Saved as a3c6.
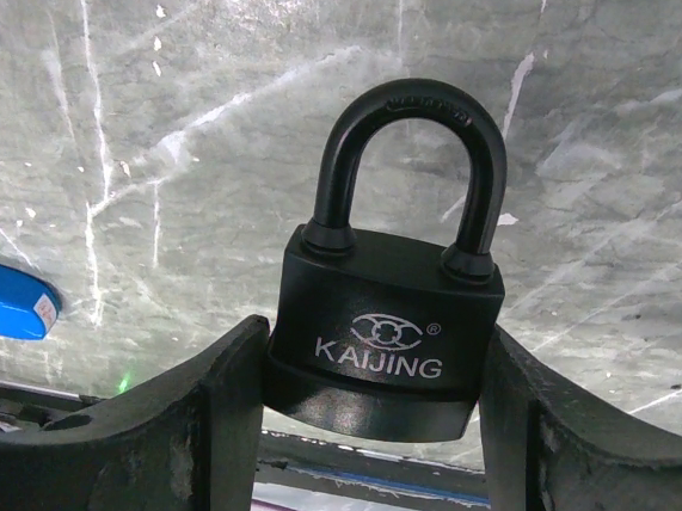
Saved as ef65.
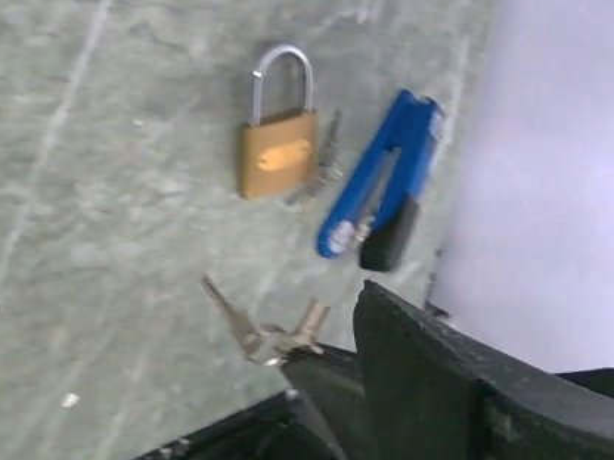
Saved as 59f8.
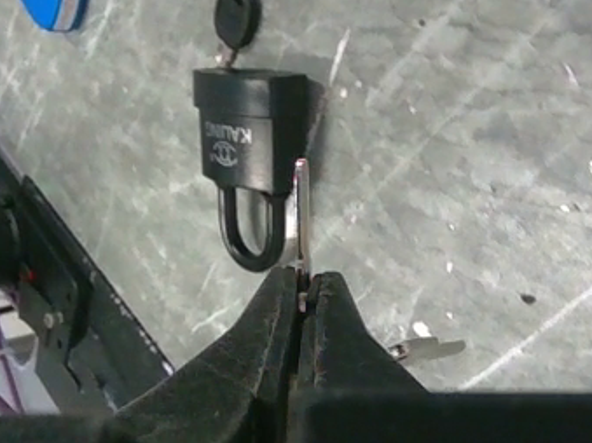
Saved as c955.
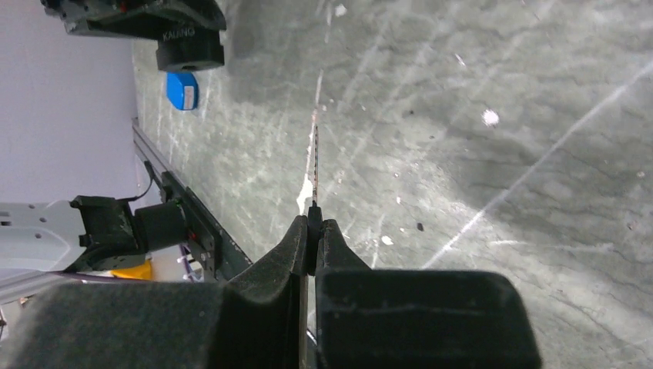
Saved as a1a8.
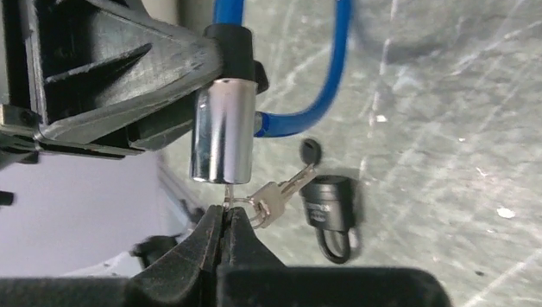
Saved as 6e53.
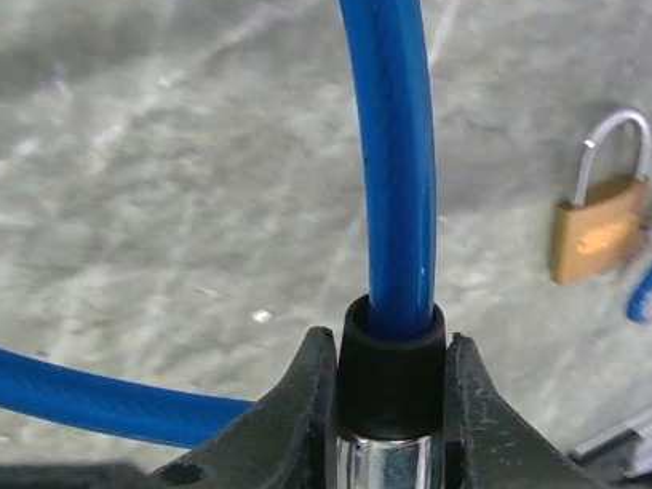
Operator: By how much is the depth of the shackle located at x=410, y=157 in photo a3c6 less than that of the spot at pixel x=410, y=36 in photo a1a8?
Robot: 114 millimetres
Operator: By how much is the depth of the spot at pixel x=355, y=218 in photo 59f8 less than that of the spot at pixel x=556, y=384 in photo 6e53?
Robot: 163 millimetres
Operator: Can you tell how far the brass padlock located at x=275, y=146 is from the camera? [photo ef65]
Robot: approximately 430 millimetres
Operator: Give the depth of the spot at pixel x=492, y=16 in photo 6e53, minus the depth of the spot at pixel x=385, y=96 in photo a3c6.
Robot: 178 millimetres
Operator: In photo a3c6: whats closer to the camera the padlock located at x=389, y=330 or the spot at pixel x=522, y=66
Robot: the padlock located at x=389, y=330
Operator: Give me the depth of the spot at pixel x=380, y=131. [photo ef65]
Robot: approximately 541 millimetres
